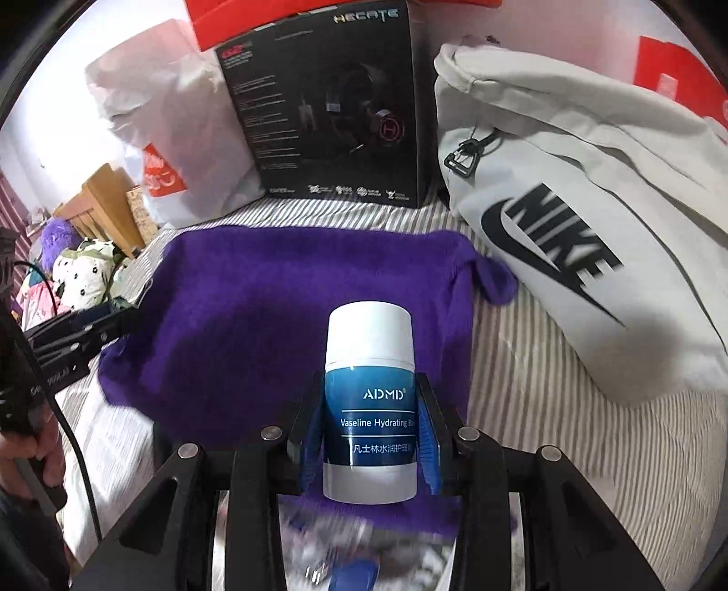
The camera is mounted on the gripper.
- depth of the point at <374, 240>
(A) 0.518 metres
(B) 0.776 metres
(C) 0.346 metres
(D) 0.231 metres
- D
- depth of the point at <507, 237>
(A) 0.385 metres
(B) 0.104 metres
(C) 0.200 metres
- C
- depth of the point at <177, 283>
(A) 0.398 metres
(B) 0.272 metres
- B
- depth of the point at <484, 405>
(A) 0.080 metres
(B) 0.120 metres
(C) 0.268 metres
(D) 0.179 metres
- D
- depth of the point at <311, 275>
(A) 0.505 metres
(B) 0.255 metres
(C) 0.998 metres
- B
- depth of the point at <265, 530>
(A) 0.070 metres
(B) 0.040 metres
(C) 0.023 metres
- B
